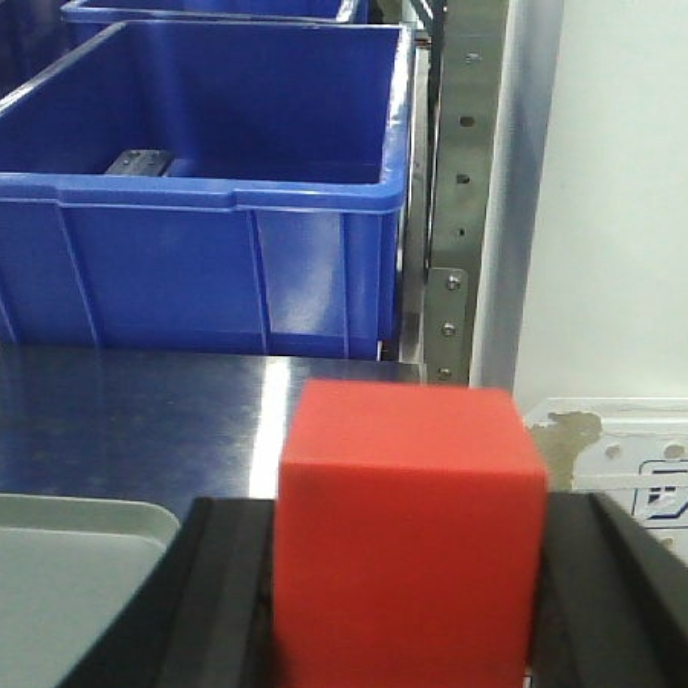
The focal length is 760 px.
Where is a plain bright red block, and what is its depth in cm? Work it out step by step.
Pixel: (410, 503)
Endpoints: (276, 533), (539, 548)
Size in the image = sqrt((539 - 276)^2 + (548 - 533)^2) = 263 px
Physical size: about 3.2 cm
Depth = focal length * physical size / size in the image = 760 * 3.2 / 263 = 9.2 cm
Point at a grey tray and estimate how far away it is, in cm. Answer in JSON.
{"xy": [20, 580], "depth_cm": 37.4}
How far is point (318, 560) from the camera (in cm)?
9.2
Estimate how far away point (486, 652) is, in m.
0.085
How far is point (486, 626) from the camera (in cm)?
8.4
